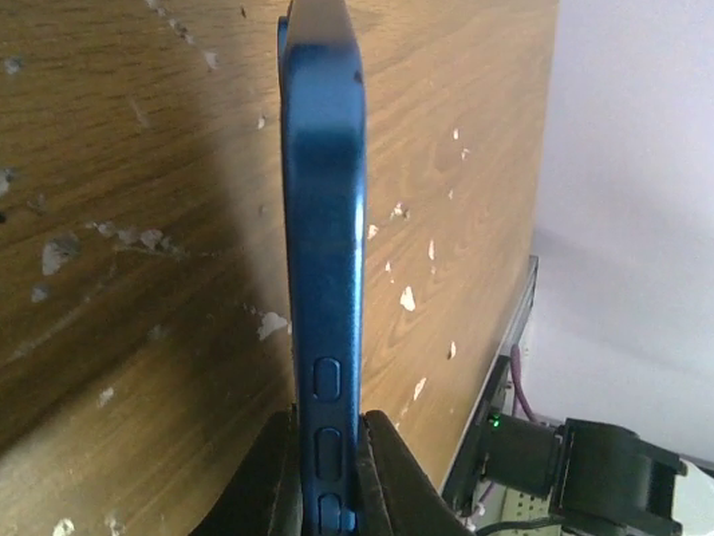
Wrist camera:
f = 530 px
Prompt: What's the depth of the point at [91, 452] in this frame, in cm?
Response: 9.5 centimeters

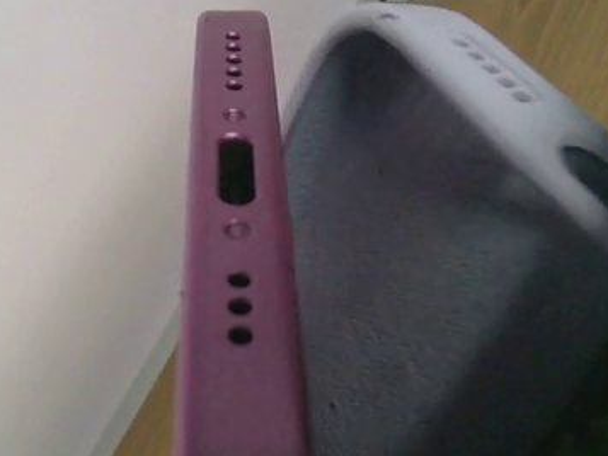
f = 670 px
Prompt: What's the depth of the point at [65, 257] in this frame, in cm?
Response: 43.2 centimeters

